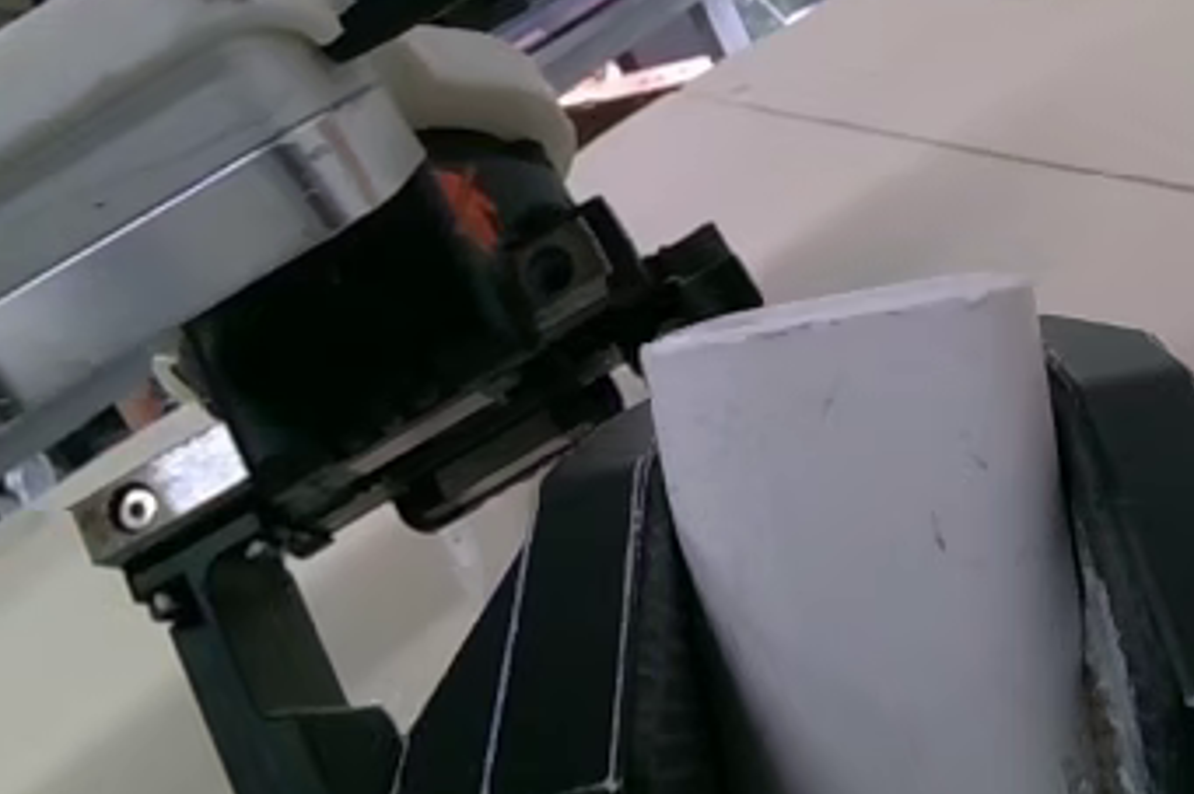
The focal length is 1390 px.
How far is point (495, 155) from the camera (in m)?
0.175
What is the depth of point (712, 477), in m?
0.076
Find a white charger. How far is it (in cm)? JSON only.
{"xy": [884, 620], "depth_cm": 7.2}
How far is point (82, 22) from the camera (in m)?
0.106
